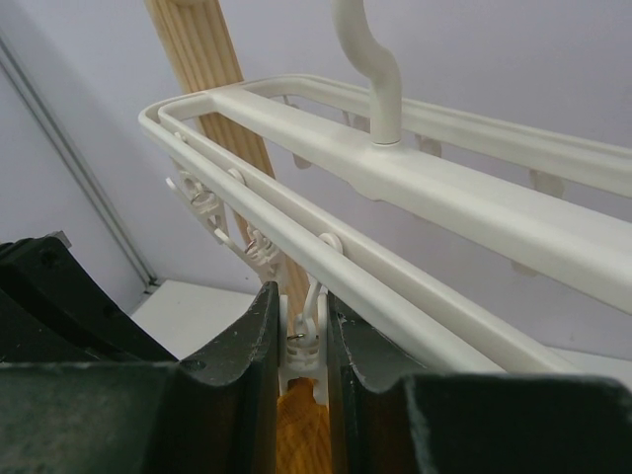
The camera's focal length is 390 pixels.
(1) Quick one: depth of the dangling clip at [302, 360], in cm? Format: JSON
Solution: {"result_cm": 13.4}
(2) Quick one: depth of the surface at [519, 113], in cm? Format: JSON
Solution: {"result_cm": 41.3}
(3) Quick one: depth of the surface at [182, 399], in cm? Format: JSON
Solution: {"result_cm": 3.4}
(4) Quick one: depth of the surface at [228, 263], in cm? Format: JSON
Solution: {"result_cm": 84.9}
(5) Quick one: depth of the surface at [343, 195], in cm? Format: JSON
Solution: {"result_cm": 59.4}
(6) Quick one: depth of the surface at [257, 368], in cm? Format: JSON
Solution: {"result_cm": 7.2}
